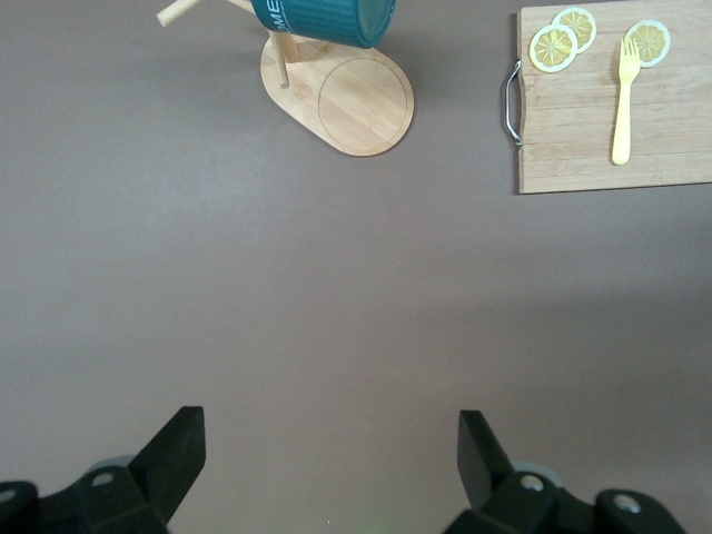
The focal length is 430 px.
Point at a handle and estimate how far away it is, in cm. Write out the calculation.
Pixel: (621, 138)
Edge pixels: (621, 86), (621, 164)
Apparent size = 164 - 86 = 78 px
Actual size ≈ 10.1 cm
Distance = focal length * actual size / apparent size = 430 * 10.1 / 78 = 55.7 cm
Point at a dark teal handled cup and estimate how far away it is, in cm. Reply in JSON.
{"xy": [354, 22], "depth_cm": 32.5}
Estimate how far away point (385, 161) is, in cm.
59.8
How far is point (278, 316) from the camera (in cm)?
62.8
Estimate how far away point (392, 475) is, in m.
0.662
